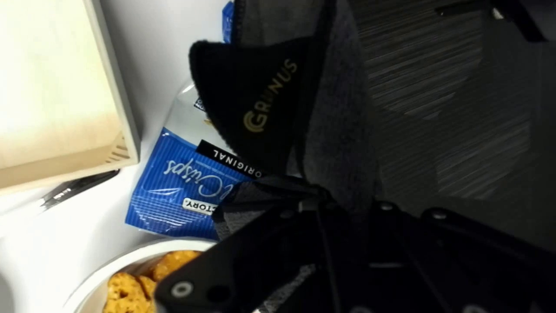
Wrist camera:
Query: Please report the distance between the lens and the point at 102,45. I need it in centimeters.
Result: approx. 17.9cm
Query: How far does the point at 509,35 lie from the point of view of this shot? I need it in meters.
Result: approx. 1.301m
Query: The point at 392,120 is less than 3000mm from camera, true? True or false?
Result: true
